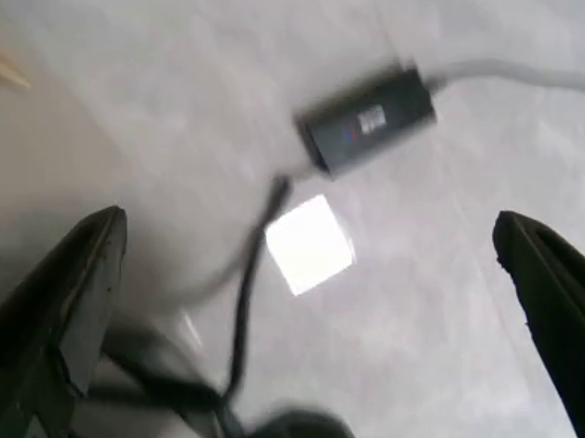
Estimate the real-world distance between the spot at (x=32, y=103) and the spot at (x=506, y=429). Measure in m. I'd say 1.150 m.
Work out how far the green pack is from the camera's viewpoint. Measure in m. I can't find the green pack in this picture.
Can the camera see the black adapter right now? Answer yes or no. yes
